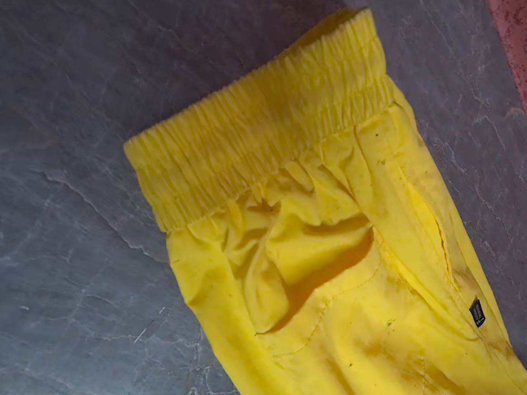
1. How far is the gathered waistband at (202, 156) from where the picture was taken? Tell me briefly.
Roughly 15.6 cm.
2. Depth estimate for the yellow shorts at (326, 266), please. Tell me briefly.
20.9 cm or so.
3. how big is the gathered waistband at (202, 156) lengthwise
Tell me briefly.
Maybe 14.4 cm.
4. how far is the yellow shorts at (326, 266) from the gathered waistband at (202, 156) in real life
Tell me briefly.
About 10.3 cm apart.
